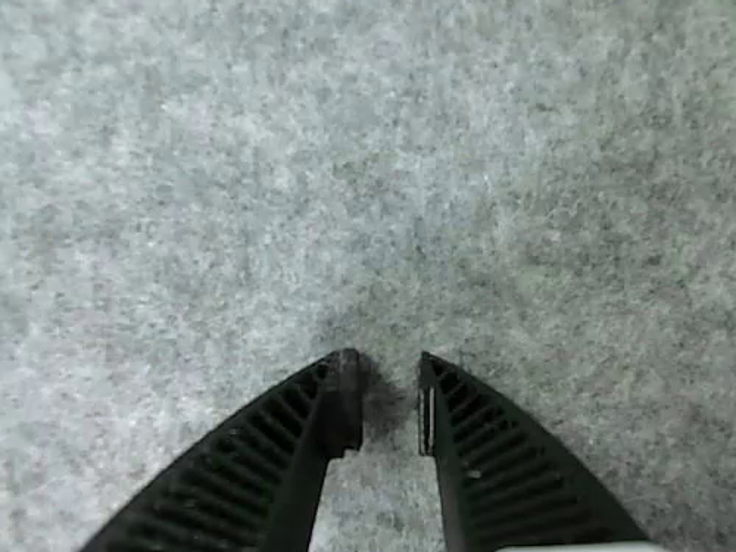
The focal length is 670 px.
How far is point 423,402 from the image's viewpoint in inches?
4.66

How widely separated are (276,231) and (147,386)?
0.04 meters

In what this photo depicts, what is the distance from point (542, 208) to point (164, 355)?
0.244ft

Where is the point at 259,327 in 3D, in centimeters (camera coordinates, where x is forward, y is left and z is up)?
(12.4, 2.0, -0.9)

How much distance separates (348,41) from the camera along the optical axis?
0.11 metres

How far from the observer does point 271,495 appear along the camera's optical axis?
3.52 inches

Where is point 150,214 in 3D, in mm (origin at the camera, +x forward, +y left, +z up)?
(122, 39, 11)

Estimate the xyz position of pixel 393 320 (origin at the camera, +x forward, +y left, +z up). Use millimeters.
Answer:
(123, -5, -8)

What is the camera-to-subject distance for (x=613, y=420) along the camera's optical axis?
124 millimetres

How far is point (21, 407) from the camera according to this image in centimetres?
13.1

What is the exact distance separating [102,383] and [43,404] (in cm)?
1.3

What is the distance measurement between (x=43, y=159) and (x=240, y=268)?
0.132 feet

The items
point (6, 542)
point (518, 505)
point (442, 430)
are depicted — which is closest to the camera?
point (518, 505)

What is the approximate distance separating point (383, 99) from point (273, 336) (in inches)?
1.86

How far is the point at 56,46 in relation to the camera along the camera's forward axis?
11.8cm

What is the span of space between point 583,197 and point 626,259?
0.01m

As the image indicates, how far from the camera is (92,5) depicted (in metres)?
0.12

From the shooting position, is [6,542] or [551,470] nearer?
[551,470]

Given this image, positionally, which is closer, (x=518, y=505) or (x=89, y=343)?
(x=518, y=505)

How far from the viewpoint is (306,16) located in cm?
11.4

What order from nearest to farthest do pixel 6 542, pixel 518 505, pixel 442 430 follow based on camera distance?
pixel 518 505 → pixel 442 430 → pixel 6 542

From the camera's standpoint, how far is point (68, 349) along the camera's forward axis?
0.419 feet

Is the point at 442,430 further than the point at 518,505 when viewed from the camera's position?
Yes
